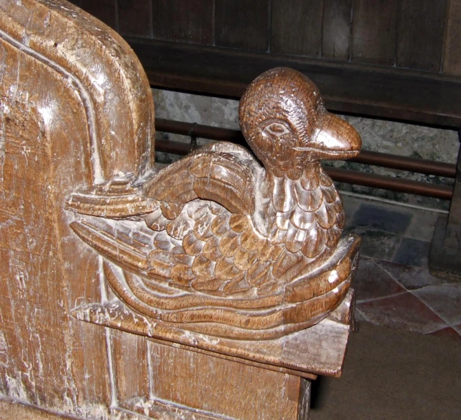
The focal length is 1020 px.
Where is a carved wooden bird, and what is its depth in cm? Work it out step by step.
Pixel: (235, 219)
Opposite edges: (115, 289), (359, 144)
Size in the image = sqrt((359 - 115)**2 + (289 - 144)**2) = 284 px
Actual size ~ 25.0 cm
Distance from the camera = focal length * actual size / size in the image = 1020 * 25.0 / 284 = 89.8 cm
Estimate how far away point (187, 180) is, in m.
0.91
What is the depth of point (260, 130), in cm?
87.4
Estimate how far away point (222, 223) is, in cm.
91.7
